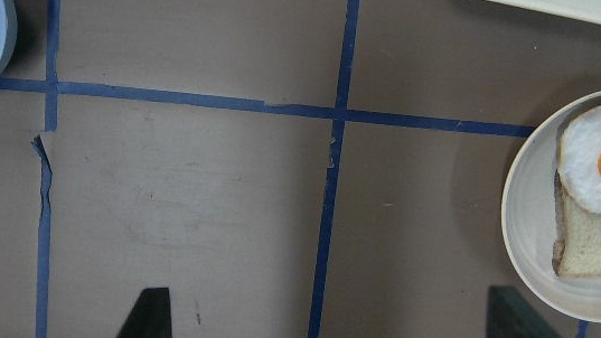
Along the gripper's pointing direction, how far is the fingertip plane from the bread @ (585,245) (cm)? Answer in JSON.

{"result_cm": 26.5}

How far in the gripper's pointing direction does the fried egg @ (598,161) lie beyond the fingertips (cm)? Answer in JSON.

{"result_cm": 25.2}

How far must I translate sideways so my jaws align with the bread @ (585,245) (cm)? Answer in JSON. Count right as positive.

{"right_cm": 24.1}

